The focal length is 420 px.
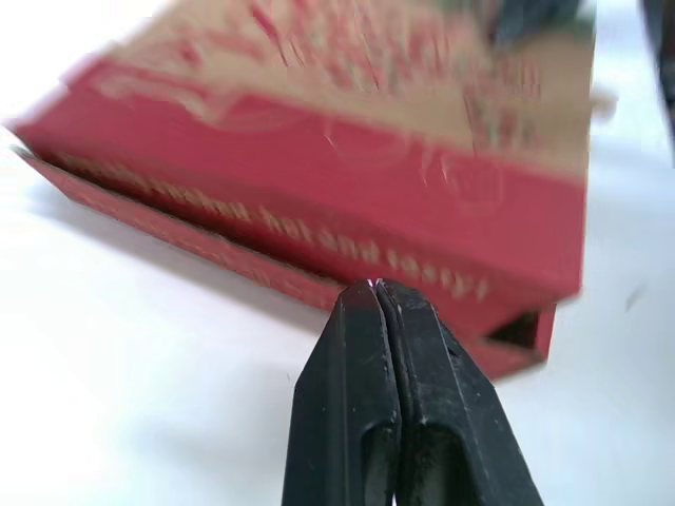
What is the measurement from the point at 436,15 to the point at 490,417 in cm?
20.7

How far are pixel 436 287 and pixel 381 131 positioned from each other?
0.196 ft

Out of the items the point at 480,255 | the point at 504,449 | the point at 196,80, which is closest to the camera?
the point at 504,449

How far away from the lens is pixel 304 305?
7.52 inches

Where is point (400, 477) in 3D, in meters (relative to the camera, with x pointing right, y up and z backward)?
(0.009, -0.033, -0.061)

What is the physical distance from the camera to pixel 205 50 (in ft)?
0.584

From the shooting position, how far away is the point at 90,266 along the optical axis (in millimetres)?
191

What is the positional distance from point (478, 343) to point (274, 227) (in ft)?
0.279

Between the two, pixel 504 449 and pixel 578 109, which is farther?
pixel 578 109

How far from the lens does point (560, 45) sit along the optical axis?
0.641 ft

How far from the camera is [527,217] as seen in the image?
131mm

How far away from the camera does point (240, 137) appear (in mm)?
145

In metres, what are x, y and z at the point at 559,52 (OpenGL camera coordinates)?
(0.103, 0.094, -0.192)

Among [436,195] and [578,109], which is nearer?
[436,195]

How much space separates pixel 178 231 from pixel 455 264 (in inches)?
4.23

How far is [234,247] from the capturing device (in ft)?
0.516

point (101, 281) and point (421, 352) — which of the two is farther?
point (101, 281)

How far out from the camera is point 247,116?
0.501ft

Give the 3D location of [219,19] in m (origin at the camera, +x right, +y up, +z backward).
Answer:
(-0.056, 0.110, -0.193)

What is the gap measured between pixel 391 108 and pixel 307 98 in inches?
1.29

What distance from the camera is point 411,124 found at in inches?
6.05

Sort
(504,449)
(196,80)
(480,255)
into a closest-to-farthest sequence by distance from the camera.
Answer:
(504,449) → (480,255) → (196,80)
